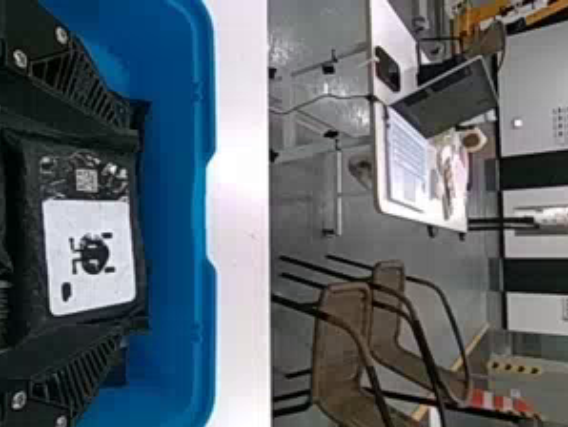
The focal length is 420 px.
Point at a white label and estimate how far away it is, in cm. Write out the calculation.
Pixel: (88, 241)
Endpoints: (86, 200), (93, 307)
Size in pixels = √((93 - 86)² + (307 - 200)²) = 107 px
Physical size ≈ 6.7 cm
Distance = focal length × physical size / size in pixels = 420 × 6.7 / 107 = 26.3 cm
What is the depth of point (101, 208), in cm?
26.5
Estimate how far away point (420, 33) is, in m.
3.960
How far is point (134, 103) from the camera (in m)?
0.325
